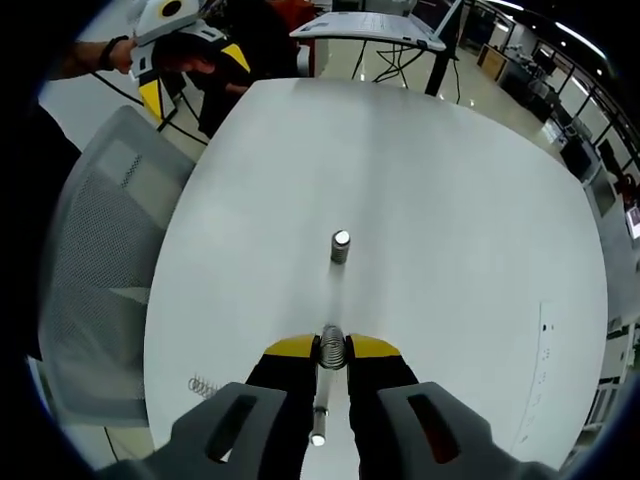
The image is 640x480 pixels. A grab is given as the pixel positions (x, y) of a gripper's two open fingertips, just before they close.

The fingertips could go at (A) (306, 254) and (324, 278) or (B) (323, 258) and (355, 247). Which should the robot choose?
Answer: B

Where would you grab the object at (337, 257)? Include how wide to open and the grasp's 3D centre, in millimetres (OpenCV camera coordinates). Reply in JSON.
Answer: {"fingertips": [[320, 247], [359, 254]], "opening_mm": 37, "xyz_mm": [11, 6, 194]}

